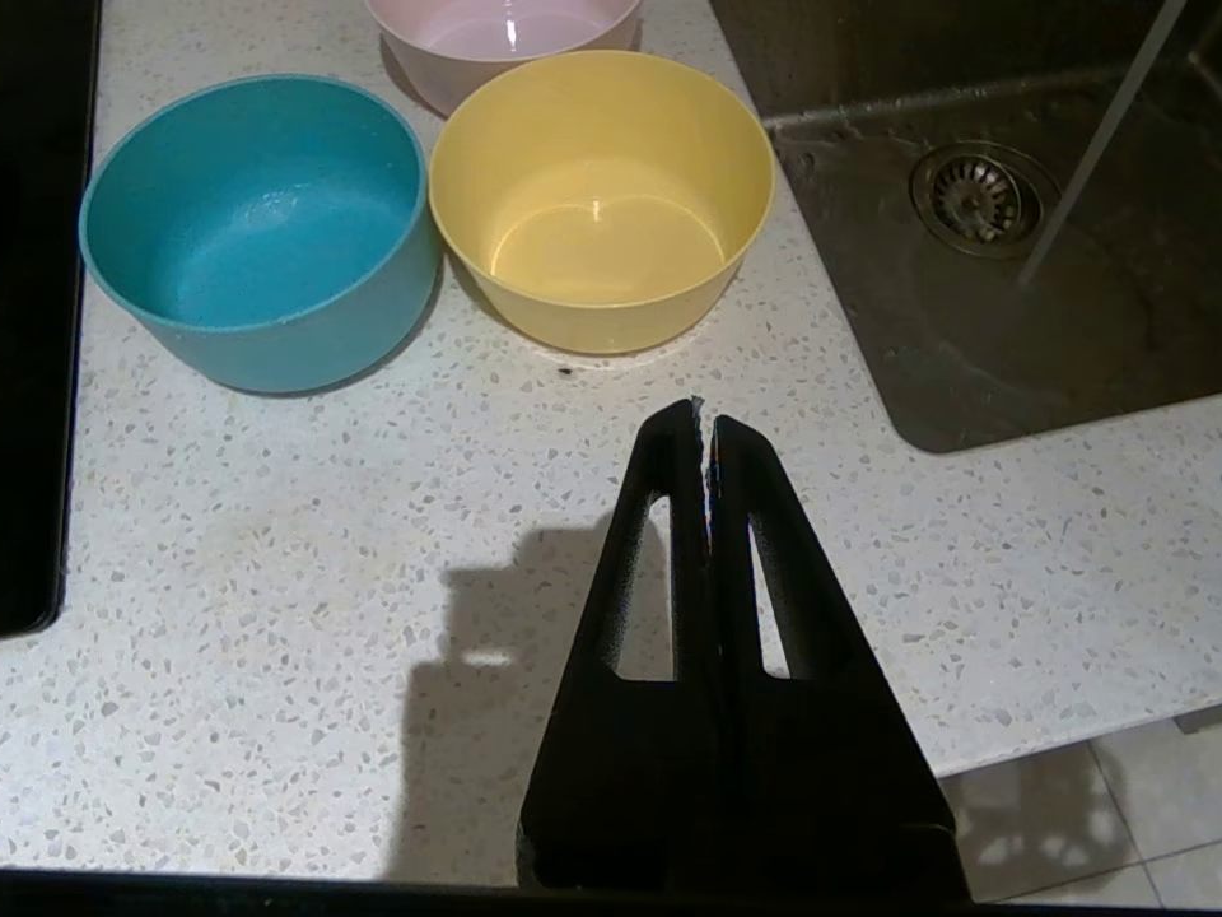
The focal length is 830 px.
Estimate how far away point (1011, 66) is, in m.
0.39
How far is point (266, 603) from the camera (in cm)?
27.4
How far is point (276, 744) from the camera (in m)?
0.25
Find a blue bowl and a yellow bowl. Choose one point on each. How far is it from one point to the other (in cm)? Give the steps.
Blue bowl: pixel (260, 237), depth ≈ 33.4 cm
Yellow bowl: pixel (605, 163), depth ≈ 33.9 cm
Difference in the image plane ≈ 14.3 cm
Depth difference = 33.9 − 33.4 = 0.5 cm
Distance = √(difference in the image plane² + depth difference²) = √(14.3² + 0.5²) = 14.3 cm
